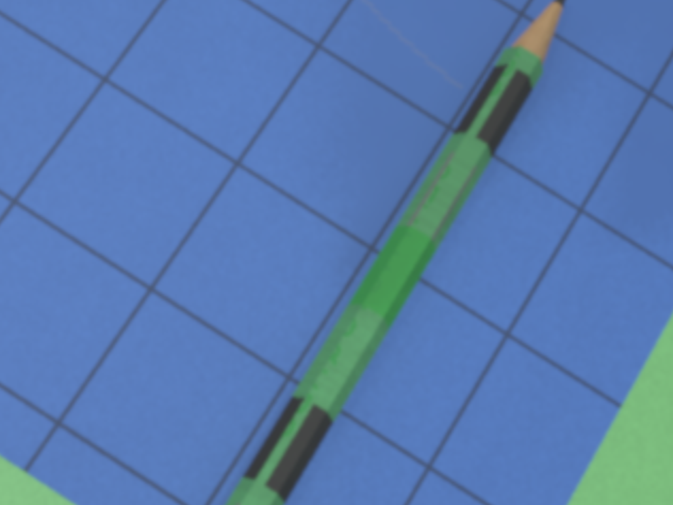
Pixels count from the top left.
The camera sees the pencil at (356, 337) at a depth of 0.223 m.
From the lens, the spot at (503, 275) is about 0.239 m away.
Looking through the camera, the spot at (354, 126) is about 0.243 m away.
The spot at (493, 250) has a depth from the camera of 0.240 m.
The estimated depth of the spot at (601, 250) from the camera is 0.244 m.
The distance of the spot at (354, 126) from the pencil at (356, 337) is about 0.039 m.
